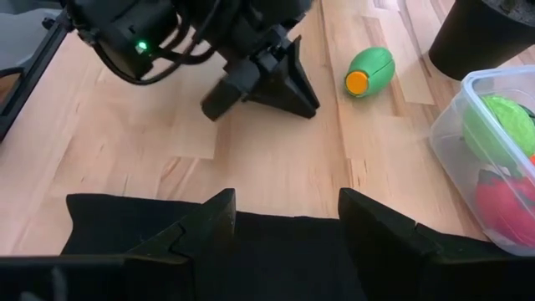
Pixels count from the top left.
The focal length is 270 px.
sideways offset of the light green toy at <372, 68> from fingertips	11.1 centimetres to the right
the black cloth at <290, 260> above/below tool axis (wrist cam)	10.3 centimetres down
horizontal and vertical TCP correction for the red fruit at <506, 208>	20.1 centimetres to the right, then 7.4 centimetres down
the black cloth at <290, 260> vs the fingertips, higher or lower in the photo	lower
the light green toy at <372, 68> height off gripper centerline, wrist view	3.7 centimetres up
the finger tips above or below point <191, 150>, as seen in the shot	below
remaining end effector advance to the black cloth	7.9 centimetres
